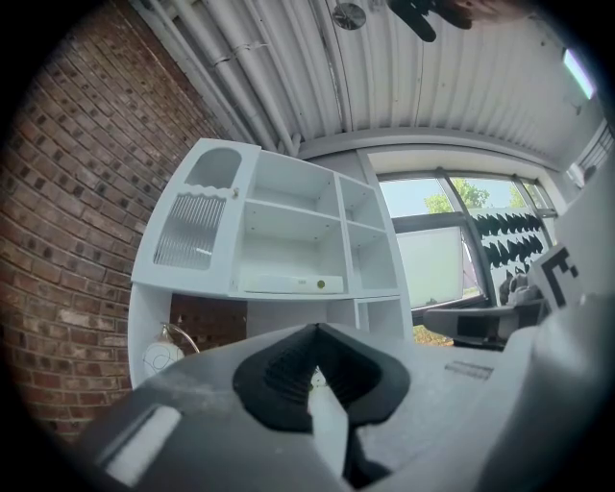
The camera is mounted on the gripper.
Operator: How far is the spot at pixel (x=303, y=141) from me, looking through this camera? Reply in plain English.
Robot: Estimated at 139.3cm.
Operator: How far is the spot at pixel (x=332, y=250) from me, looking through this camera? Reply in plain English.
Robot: Estimated at 61.8cm.
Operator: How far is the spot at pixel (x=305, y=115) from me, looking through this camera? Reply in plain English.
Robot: Estimated at 112.2cm.
